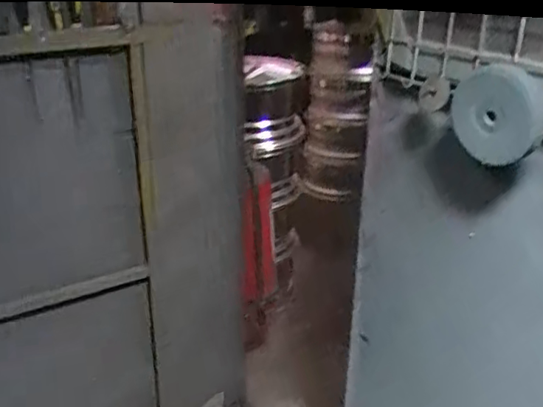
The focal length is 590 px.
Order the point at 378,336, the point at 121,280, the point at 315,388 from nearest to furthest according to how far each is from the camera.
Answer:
1. the point at 378,336
2. the point at 121,280
3. the point at 315,388

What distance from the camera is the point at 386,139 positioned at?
99.3 centimetres

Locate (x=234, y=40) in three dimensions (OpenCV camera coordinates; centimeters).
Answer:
(-7.5, -32.5, 117.5)

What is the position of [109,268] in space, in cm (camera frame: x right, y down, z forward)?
(-40.5, 16.1, 145.0)

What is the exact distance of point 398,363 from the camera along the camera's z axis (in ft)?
3.441

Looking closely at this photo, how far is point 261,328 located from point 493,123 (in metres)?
1.389

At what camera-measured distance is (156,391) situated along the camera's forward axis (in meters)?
2.007

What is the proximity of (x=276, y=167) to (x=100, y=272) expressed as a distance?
102.9 cm

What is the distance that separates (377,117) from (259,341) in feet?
4.028

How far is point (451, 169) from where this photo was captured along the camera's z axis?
897 millimetres

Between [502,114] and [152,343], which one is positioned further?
[152,343]

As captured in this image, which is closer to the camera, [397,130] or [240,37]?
[397,130]

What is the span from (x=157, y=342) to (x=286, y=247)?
0.661 m

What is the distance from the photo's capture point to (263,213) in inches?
66.96

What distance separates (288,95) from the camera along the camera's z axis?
207.9cm

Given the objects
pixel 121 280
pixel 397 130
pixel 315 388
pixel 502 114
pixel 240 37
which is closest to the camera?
pixel 502 114

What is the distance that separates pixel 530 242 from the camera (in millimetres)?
832

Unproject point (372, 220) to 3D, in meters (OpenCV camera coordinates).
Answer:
(0.175, 0.029, 1.034)

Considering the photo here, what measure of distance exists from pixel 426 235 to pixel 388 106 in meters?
0.219

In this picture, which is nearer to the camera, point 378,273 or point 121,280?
point 378,273

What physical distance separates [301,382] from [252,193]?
80.7 centimetres

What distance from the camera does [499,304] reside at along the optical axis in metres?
0.896

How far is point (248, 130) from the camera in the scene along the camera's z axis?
6.369 feet
